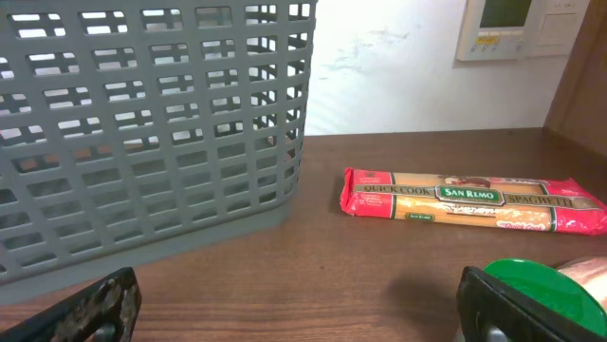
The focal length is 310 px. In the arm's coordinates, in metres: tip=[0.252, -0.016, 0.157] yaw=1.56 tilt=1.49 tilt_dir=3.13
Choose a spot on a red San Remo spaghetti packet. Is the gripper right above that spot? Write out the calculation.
Red San Remo spaghetti packet: pixel (517, 203)
Spot straight below the gripper: below the picture
Offset right in the picture ≈ 0.255 m
Offset up in the picture ≈ 0.233 m
Picture right, in the arm's axes = (cos(yaw), sin(yaw)) = (cos(1.56), sin(1.56)) = (0.011, 1.000)
Picture up, in the arm's axes = (-sin(yaw), cos(yaw)) = (-1.000, 0.011)
Move = offset right × picture right + offset up × picture up = 0.255 × (0.011, 1.000) + 0.233 × (-1.000, 0.011) = (-0.230, 0.258) m
Target = tip + move = (0.252, -0.016) + (-0.230, 0.258) = (0.022, 0.242) m
Distance to move = √((-0.230)² + 0.258²) = 0.346 m
Lined up (within 0.02 m)? 0.346 ≥ 0.02, so no
